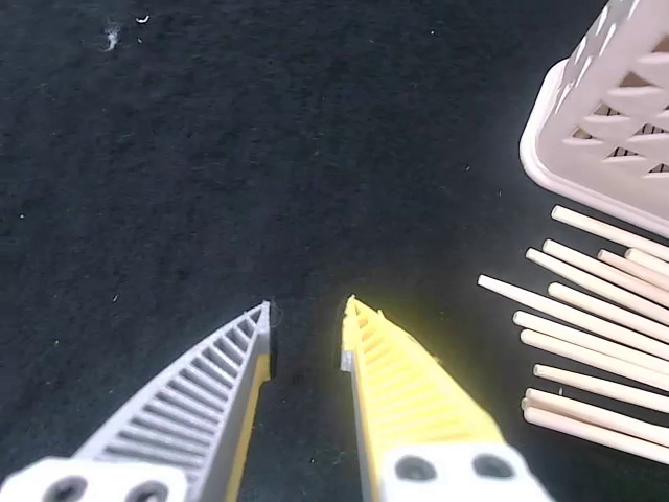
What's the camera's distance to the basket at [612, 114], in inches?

6.3 in

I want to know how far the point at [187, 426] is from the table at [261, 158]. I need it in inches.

5.8 in

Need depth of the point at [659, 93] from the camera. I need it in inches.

5.3 in

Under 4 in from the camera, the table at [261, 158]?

no

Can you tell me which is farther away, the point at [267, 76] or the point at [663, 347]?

the point at [267, 76]

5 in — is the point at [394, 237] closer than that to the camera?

no

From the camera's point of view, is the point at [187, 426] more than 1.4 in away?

yes

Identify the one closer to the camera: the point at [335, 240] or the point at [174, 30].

the point at [335, 240]

